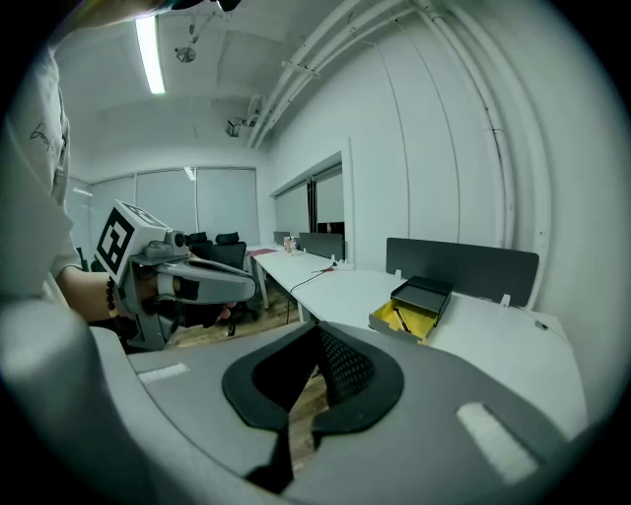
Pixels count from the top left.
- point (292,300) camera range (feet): 7
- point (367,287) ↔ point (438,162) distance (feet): 3
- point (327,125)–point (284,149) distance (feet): 4
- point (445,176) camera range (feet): 2
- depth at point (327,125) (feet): 4
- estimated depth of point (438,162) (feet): 2
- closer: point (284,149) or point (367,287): point (367,287)
